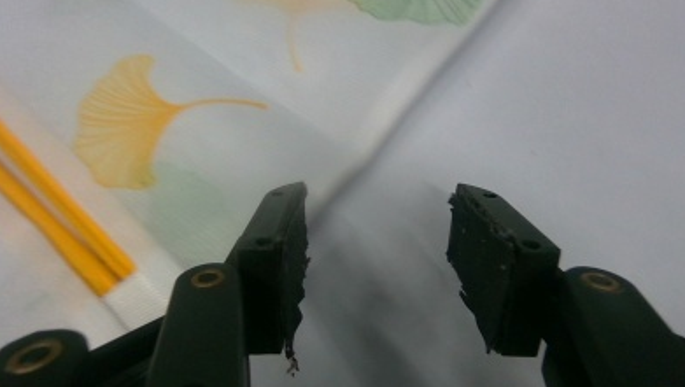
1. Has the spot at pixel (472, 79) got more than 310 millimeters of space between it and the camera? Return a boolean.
False
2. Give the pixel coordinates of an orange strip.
(49, 216)
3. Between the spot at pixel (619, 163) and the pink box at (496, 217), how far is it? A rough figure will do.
No pink box in view, so I can't say.
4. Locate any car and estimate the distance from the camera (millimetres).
I don't see any car in this image.
